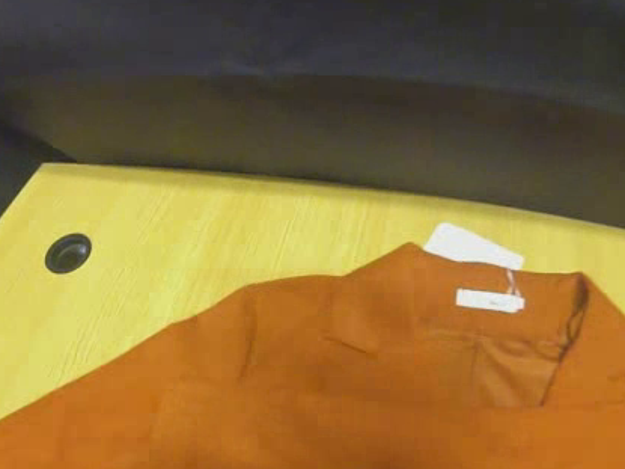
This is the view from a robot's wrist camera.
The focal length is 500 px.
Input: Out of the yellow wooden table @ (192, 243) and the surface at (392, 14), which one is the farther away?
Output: Probably the yellow wooden table @ (192, 243).
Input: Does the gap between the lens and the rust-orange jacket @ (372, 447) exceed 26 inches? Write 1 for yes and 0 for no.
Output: 0
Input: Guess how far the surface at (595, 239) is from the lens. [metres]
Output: I'd say 0.451 metres.
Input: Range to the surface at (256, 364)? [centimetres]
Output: Around 37.2 centimetres.
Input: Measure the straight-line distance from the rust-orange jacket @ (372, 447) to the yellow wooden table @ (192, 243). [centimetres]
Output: They're about 28.6 centimetres apart.
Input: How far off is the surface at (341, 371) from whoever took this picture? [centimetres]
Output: About 36.2 centimetres.
